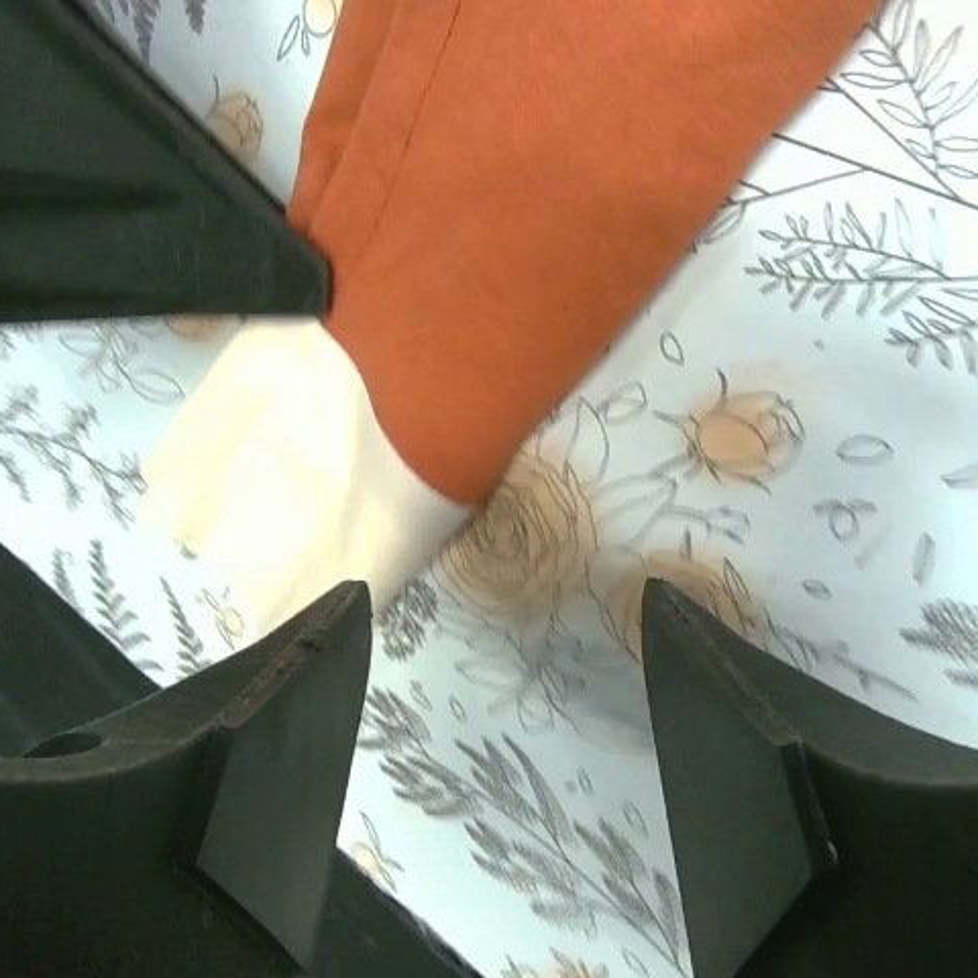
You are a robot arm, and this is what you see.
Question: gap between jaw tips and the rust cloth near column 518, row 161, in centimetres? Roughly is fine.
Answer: About 8 cm

